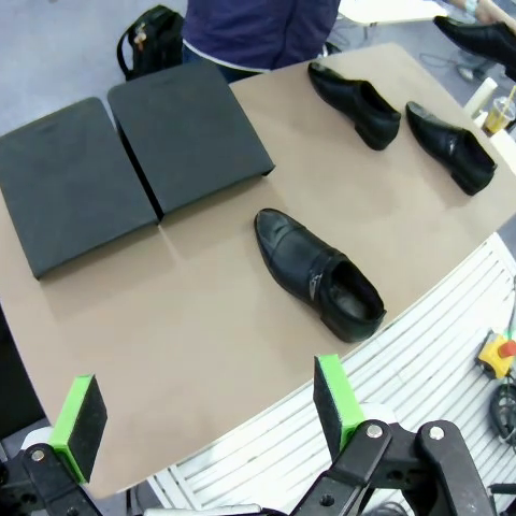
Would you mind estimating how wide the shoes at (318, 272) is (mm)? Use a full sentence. The width of the shoes at (318, 272) is 100 mm.
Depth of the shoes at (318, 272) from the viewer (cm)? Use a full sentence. In camera coordinates, the shoes at (318, 272) has a depth of 56 cm.
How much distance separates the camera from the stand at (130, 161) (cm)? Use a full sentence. The camera sees the stand at (130, 161) at a depth of 64 cm.
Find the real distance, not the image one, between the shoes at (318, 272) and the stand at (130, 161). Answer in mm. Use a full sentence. A string stretched from the shoes at (318, 272) to the stand at (130, 161) would measure 354 mm.
